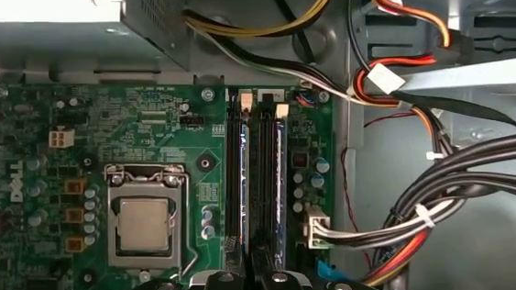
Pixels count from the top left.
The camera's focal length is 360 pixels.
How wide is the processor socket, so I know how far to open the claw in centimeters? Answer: Roughly 4.6 cm.
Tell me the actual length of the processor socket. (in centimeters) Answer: Roughly 6.6 cm.
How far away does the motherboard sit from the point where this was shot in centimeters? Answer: Roughly 22.7 cm.
